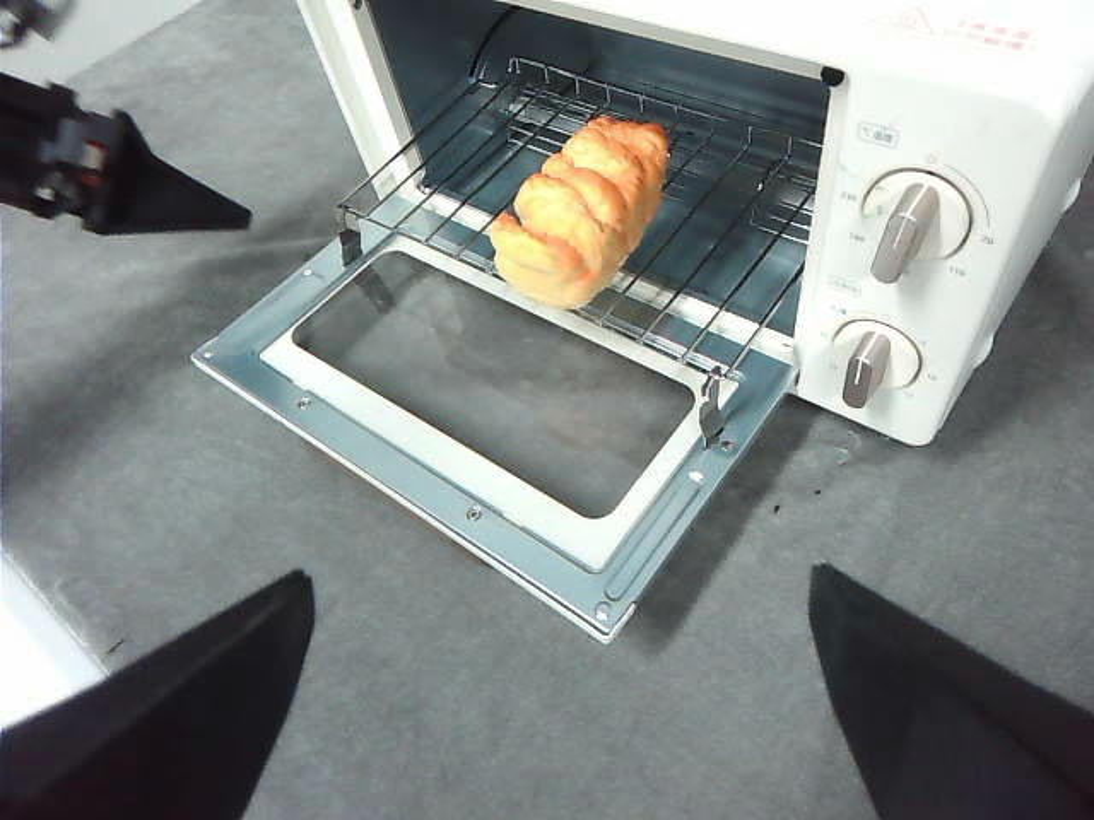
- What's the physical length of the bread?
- 4.1 inches
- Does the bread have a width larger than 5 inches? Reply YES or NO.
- NO
